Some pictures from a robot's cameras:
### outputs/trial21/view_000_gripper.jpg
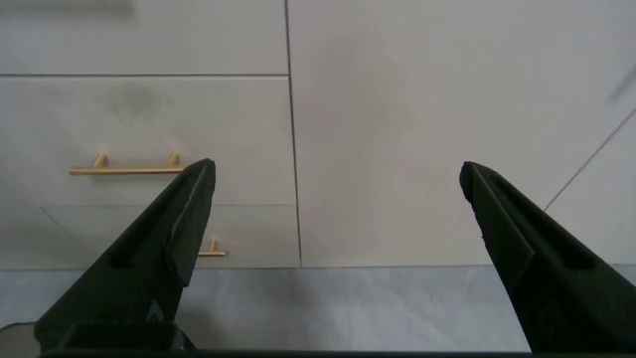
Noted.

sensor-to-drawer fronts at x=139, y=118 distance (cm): 40.0
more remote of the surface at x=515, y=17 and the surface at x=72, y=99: surface at x=72, y=99
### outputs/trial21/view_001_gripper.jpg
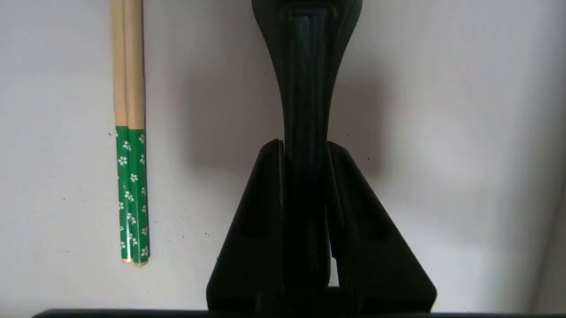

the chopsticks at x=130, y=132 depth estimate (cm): 14.1
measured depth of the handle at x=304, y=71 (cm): 9.2
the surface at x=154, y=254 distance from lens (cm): 16.1
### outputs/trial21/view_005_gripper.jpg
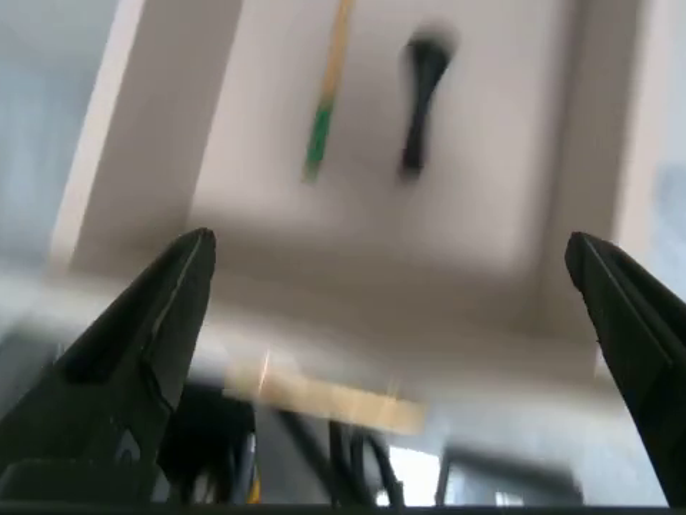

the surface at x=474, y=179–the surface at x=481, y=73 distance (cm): 10.7
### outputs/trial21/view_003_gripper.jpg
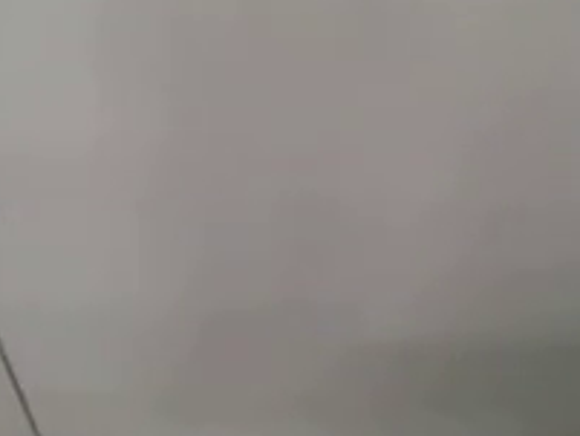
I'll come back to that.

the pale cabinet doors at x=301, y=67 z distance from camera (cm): 41.1
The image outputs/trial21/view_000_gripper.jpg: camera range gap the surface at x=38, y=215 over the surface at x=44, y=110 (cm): 18.5
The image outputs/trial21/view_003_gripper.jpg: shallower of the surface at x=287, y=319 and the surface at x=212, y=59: surface at x=212, y=59
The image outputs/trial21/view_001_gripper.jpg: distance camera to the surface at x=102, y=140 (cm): 14.8
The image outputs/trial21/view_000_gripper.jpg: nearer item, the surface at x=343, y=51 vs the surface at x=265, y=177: surface at x=343, y=51
